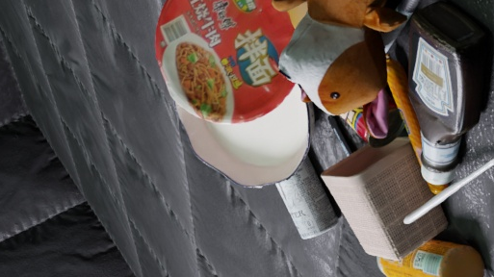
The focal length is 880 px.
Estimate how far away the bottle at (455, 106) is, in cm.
82.6
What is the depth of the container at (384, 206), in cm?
97.4
